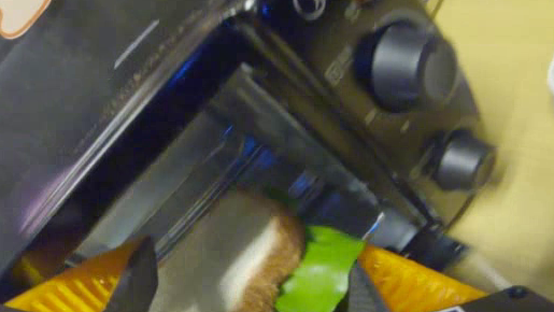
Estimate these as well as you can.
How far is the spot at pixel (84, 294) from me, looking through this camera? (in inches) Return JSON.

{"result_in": 3.4}

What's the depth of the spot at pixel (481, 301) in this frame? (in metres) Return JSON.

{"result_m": 0.075}

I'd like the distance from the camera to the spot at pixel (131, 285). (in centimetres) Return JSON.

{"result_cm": 10.2}

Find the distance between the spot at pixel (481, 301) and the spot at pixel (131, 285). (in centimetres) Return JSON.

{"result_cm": 10.4}

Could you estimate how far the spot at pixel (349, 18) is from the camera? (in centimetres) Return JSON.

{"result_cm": 10.1}

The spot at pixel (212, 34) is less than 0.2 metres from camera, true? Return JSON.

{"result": true}

